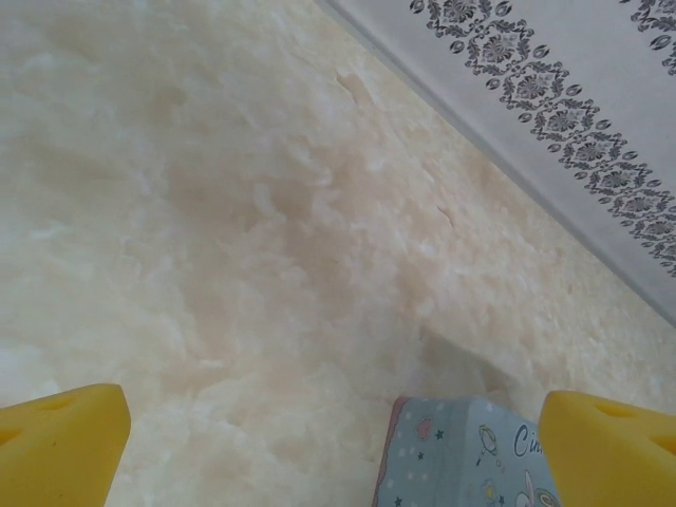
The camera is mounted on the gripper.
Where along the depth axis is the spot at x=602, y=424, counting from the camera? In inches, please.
2.9in.
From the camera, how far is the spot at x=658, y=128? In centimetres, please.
44.2cm.
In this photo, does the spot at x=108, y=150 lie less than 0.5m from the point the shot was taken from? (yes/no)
Yes.
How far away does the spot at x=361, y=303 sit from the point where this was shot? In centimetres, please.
33.5cm.
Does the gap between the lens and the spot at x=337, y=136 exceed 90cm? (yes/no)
No.
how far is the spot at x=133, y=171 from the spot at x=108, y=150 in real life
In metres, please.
0.019m.
